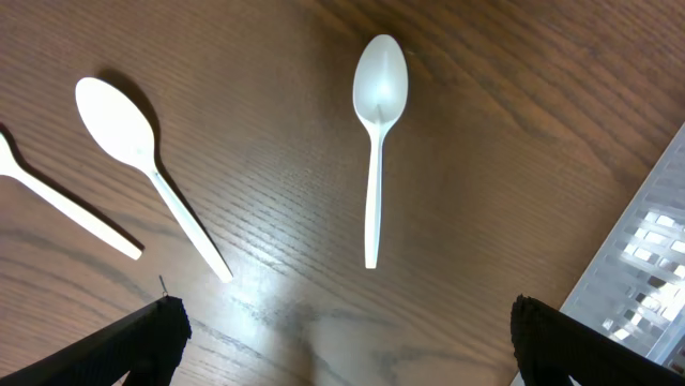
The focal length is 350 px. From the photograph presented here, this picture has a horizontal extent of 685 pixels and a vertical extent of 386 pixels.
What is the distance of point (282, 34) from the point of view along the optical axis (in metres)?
0.24

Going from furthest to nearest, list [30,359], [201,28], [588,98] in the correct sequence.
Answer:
[30,359] > [588,98] > [201,28]

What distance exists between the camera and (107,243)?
26.1 centimetres

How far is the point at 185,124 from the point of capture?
0.811ft

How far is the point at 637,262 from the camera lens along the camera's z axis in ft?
0.85

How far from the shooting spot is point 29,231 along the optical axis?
0.843ft

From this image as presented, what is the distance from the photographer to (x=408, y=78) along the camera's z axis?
0.25 meters

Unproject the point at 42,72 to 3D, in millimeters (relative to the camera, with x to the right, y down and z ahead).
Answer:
(-208, -83, 236)

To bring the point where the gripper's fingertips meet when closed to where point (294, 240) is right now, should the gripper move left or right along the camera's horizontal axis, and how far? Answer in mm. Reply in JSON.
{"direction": "left", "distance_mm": 37}

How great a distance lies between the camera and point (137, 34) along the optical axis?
0.769 ft

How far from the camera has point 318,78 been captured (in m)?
0.24

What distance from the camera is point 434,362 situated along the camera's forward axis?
296 millimetres

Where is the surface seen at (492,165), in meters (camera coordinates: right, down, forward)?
(0.113, -0.021, 0.264)

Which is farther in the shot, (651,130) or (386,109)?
(651,130)

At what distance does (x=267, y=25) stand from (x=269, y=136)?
7.6cm

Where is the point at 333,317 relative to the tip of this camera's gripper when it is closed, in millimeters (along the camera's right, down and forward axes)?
(-8, 67, 187)

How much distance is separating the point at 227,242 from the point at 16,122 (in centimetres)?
16.7

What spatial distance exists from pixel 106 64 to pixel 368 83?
181 millimetres

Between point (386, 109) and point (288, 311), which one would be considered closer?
point (386, 109)

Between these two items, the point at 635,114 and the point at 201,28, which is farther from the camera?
the point at 635,114

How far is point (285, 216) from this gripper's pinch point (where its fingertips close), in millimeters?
175

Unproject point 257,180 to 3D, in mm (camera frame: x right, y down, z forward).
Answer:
(-65, -10, 257)

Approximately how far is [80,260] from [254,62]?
20.0 centimetres

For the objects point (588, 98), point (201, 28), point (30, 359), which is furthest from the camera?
point (30, 359)

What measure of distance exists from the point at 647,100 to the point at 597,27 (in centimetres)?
6.8

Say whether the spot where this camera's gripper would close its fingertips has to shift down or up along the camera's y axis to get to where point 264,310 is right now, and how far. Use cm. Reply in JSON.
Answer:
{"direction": "down", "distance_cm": 6.0}

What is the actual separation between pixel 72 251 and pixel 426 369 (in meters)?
0.30
